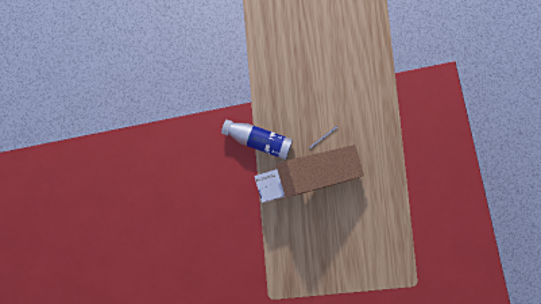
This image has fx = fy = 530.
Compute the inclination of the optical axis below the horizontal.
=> 83°
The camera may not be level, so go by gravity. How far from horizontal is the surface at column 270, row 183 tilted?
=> 0°
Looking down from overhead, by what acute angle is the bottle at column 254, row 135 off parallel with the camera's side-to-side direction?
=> 20°
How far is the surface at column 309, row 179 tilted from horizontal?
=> 31°
